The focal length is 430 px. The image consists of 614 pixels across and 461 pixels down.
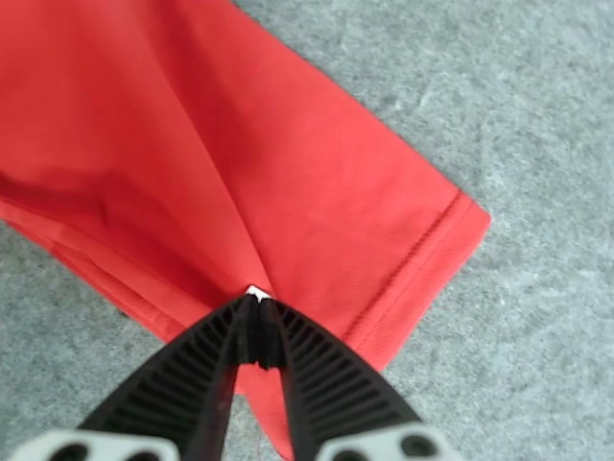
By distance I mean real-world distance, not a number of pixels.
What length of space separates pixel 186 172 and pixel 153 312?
54mm

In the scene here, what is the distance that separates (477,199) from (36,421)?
21.1 cm

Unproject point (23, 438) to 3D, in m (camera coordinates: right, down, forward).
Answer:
(-0.119, 0.085, 0.176)

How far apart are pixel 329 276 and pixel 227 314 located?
0.08m

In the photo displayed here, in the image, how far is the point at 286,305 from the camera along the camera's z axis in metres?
0.12

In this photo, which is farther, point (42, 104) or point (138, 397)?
point (42, 104)

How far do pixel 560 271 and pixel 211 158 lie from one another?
0.16m

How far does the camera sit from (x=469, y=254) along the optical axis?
0.644ft

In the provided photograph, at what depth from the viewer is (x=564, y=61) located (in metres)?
0.20

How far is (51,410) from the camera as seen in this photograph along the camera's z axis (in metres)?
0.18

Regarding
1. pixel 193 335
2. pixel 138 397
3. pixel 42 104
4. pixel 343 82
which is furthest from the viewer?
pixel 343 82

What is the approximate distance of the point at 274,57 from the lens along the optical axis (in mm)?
189

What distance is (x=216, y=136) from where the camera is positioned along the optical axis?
181 mm

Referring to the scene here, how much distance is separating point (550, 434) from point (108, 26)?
0.842 feet

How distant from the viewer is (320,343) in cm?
10.4

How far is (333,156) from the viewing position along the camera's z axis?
190 mm

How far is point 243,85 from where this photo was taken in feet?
0.61

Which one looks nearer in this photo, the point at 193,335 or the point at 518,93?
the point at 193,335

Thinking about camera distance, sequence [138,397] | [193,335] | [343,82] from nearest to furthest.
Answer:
[138,397], [193,335], [343,82]

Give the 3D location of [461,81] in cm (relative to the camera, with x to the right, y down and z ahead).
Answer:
(6.8, -6.9, 20.0)

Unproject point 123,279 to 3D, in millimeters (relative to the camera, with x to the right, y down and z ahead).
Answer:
(-70, 18, 160)

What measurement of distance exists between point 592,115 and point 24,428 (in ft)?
0.94

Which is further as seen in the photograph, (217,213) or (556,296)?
(556,296)
